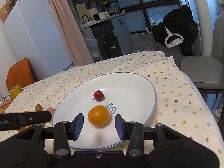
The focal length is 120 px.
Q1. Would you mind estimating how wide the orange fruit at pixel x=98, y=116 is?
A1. 36 millimeters.

